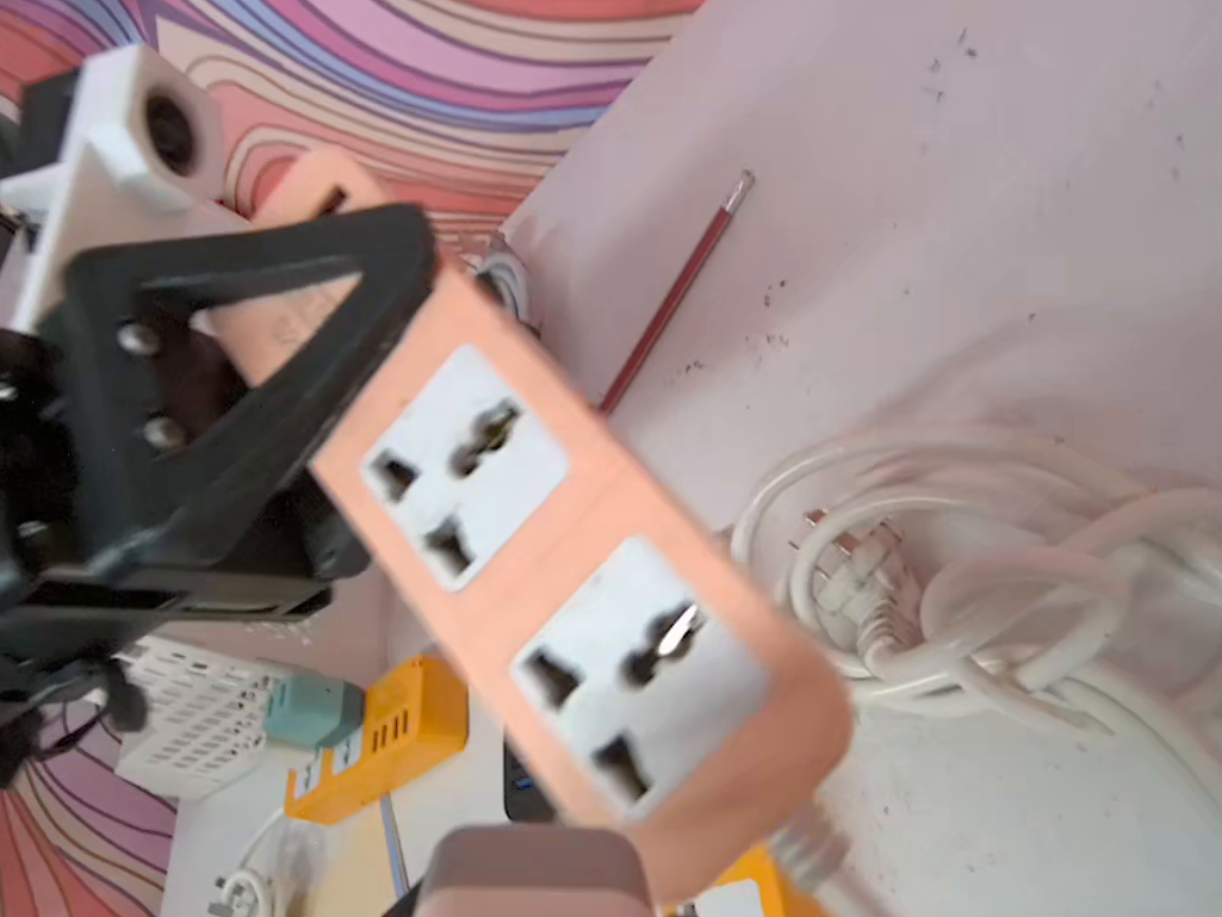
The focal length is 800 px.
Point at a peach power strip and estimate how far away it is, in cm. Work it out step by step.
Pixel: (659, 689)
Opposite edges: (370, 383), (776, 827)
Span in pixels = √((776 − 370)² + (827 − 383)²) = 602 px
Real span ≈ 10.8 cm
Distance from the camera = focal length × real span / span in pixels = 800 × 10.8 / 602 = 14.4 cm
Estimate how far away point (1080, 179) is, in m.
0.276
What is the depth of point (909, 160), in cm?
33.6
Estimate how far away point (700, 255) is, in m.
0.414
